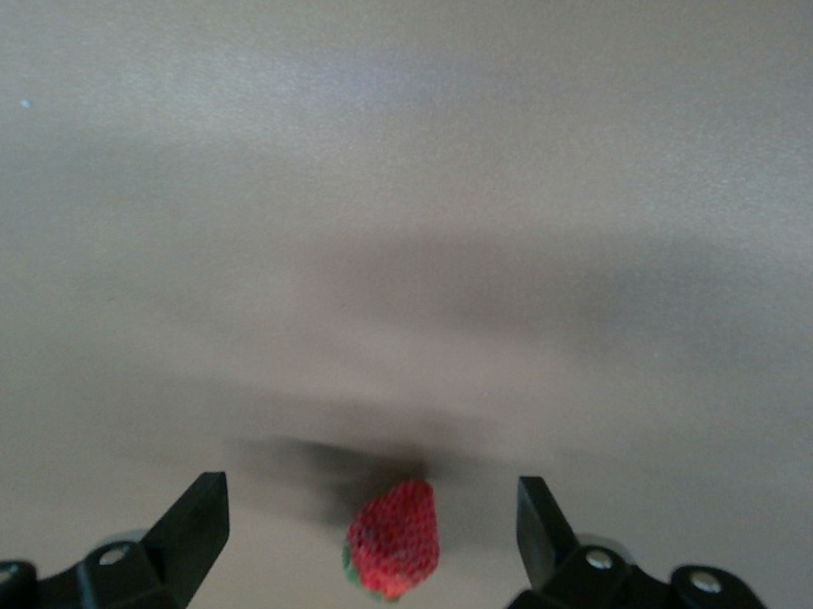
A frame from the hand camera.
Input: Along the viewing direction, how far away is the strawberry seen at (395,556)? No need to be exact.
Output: Around 15 cm.
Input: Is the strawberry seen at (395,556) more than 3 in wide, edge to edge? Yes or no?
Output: No.
